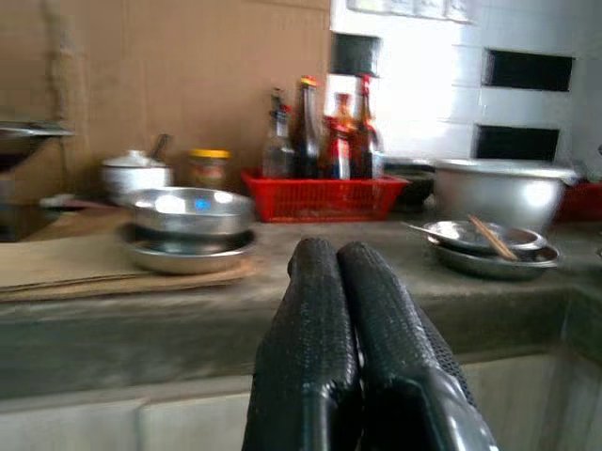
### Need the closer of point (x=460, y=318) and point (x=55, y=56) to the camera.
Point (x=460, y=318)

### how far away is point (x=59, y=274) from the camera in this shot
0.382 m

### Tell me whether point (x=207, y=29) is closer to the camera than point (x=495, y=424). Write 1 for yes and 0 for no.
0

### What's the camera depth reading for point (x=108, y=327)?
0.332 m

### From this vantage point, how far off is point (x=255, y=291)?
0.386 m

